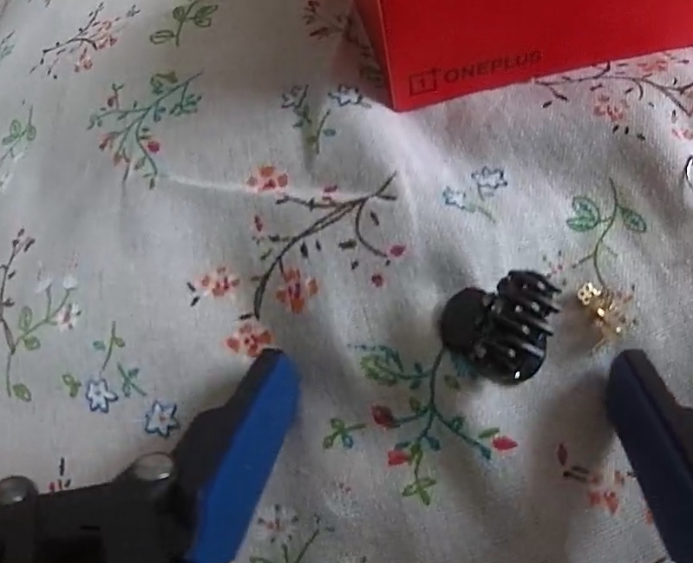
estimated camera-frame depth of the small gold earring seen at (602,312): 4.5 inches
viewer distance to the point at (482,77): 5.7 inches
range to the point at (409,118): 5.8 inches
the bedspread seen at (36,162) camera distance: 6.8 inches
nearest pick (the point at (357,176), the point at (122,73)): The point at (357,176)
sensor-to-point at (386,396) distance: 4.5 inches
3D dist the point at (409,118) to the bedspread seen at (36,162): 5.4 inches
